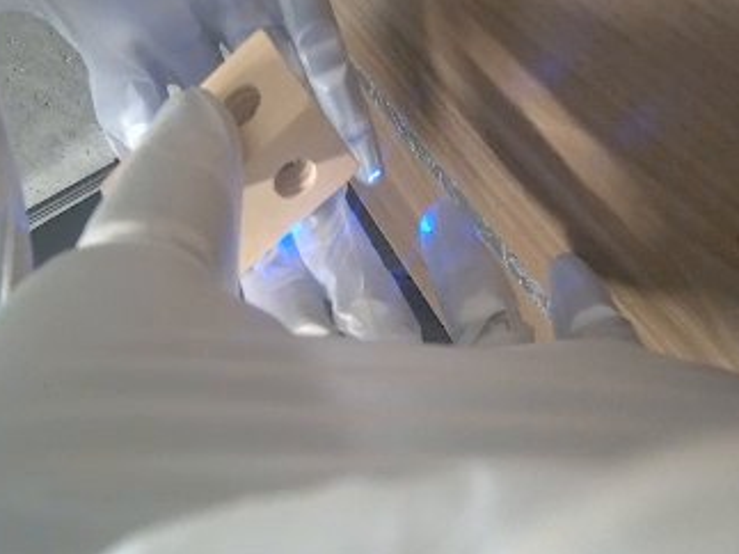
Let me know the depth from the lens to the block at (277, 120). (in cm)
12.7 centimeters
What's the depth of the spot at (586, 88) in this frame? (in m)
0.147 meters
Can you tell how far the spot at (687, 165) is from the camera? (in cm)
12.5 centimeters
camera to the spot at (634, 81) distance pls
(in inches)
5.1 inches
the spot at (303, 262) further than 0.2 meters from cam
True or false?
False
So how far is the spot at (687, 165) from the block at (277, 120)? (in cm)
10.1 centimeters
